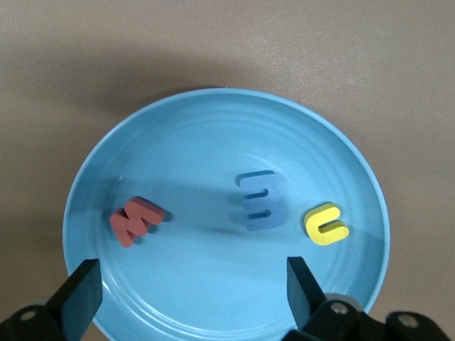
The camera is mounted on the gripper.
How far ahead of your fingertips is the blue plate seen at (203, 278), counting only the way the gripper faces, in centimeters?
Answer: 5.0
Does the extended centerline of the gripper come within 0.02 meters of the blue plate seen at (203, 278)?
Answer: no
